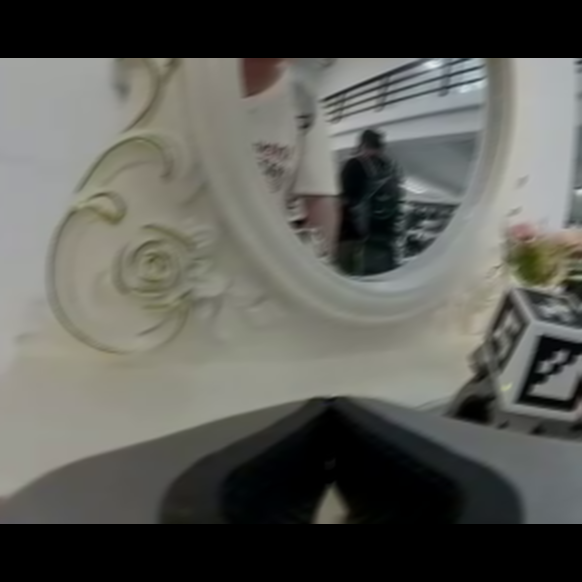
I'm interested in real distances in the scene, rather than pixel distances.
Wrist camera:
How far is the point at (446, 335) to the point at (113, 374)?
about 46.4 centimetres
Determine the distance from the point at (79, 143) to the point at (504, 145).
about 59.2 centimetres
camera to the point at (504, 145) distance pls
about 39.6 centimetres
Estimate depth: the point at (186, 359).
about 28.1 centimetres
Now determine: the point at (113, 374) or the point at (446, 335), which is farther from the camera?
the point at (446, 335)
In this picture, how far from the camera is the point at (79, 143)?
about 21.7 centimetres
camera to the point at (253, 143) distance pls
about 23.4 centimetres
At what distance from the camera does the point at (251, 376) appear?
about 29.4 centimetres
